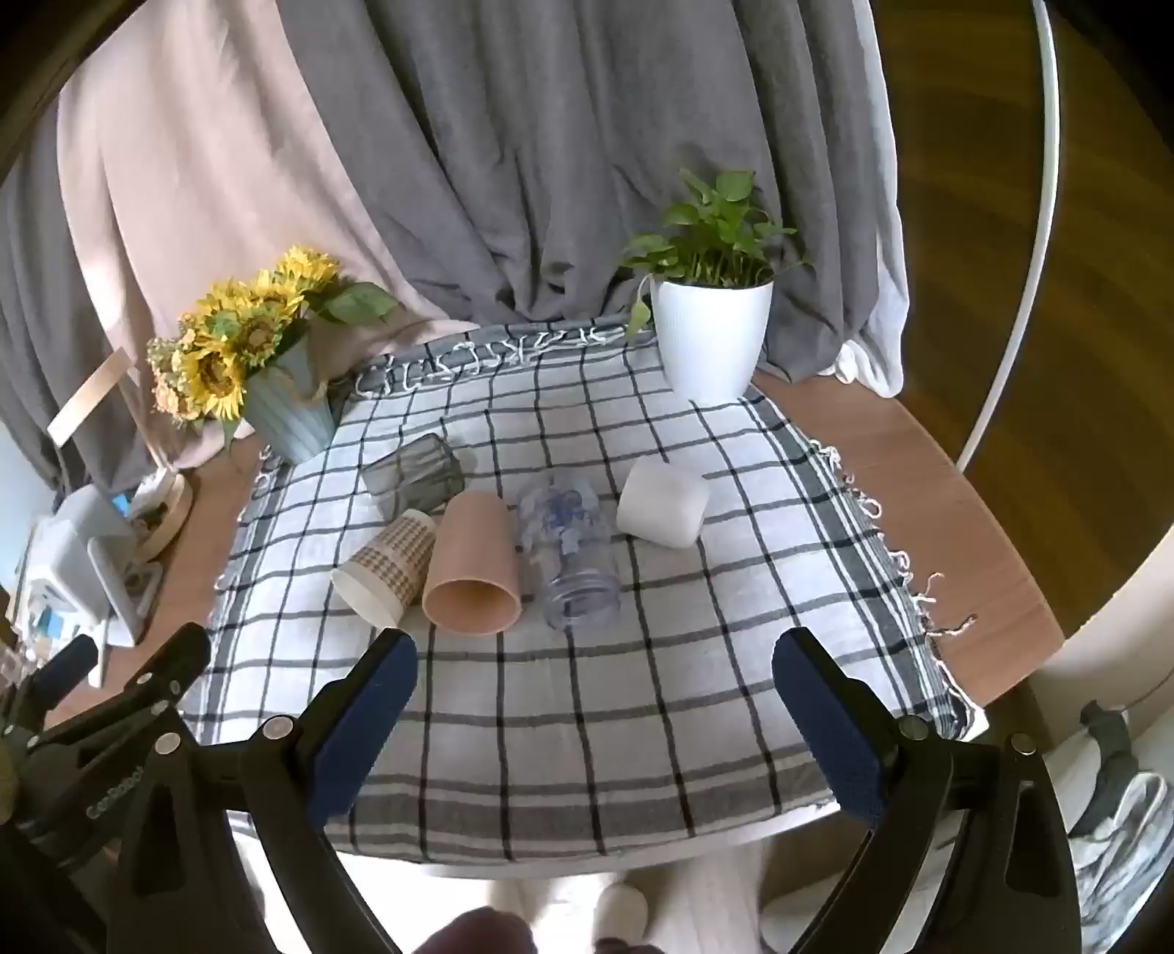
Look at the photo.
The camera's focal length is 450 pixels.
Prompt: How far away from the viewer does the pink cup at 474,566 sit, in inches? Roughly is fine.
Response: 12 inches

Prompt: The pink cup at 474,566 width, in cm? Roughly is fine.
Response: 7 centimetres

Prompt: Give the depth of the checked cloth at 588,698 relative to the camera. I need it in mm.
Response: 304 millimetres

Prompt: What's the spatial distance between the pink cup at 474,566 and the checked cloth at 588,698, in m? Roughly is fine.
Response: 0.12 metres

